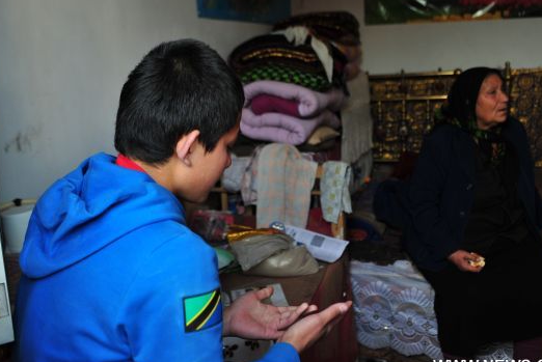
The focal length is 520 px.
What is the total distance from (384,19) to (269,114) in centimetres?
202

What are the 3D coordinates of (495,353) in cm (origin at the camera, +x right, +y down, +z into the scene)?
(94, 72, 214)

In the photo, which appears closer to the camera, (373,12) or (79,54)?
(79,54)

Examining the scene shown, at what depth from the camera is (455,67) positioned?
4.08m

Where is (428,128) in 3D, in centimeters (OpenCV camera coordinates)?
(126, -43, 414)

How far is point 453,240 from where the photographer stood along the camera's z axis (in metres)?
2.03

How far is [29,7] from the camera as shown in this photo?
1.57 meters

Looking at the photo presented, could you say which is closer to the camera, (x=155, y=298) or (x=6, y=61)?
(x=155, y=298)

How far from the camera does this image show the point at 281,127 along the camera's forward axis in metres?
2.64

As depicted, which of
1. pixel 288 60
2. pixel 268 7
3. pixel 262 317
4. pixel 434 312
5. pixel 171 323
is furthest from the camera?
pixel 268 7

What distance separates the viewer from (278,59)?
2.71 m

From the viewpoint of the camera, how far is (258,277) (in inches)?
75.0

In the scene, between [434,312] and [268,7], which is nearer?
[434,312]

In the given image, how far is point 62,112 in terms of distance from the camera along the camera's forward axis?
1.74 m

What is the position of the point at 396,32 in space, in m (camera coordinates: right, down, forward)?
(1.01, -1.20, 4.16)

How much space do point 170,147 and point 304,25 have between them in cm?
267

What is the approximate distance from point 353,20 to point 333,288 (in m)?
2.48

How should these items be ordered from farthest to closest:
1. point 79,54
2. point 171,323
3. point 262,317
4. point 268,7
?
point 268,7
point 79,54
point 262,317
point 171,323

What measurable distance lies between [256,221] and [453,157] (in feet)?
2.96

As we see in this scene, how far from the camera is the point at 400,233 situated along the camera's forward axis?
2759 millimetres

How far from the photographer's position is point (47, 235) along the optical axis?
0.88 m

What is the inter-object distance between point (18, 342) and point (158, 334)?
1.18 ft

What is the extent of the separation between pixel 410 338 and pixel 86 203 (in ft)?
5.82
